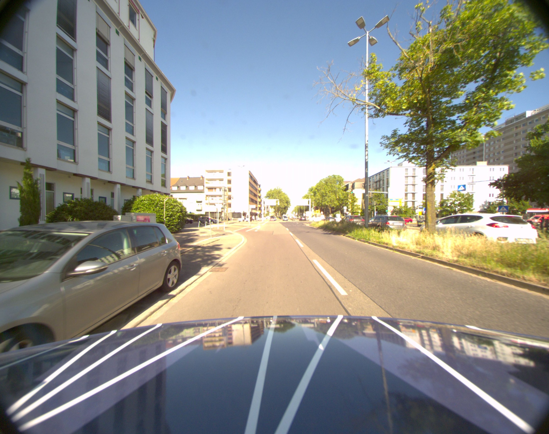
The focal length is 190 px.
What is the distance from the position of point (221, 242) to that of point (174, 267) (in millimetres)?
8585

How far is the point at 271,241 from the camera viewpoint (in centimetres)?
1323

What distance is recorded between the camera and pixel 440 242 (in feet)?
22.1

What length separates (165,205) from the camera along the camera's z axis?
15527 millimetres

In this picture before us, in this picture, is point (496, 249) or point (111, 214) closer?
point (496, 249)

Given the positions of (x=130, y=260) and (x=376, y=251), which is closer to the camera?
(x=130, y=260)

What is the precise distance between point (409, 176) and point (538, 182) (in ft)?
130

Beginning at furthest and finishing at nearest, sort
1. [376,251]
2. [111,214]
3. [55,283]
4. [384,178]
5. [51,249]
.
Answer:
[384,178] > [111,214] > [376,251] > [51,249] > [55,283]

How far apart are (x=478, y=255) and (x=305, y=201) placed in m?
56.9

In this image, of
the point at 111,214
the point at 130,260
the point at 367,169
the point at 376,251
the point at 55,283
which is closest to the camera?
the point at 55,283

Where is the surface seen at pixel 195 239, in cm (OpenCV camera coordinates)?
(-537, 139, 1289)

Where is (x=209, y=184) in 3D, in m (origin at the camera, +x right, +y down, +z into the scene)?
(-22.82, -11.95, 66.33)

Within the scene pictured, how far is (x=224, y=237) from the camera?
596 inches

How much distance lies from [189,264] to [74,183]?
40.4 ft

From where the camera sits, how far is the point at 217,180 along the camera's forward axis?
221ft

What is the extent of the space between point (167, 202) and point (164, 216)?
122 centimetres

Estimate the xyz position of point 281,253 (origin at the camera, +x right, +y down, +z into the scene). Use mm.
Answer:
(282, 1561, 8896)

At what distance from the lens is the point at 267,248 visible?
10.5 meters

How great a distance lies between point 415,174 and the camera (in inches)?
2607

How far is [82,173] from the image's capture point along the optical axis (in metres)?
11.9

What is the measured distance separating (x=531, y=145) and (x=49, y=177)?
52.7m

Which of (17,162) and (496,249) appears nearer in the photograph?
(496,249)

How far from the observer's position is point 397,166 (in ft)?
211
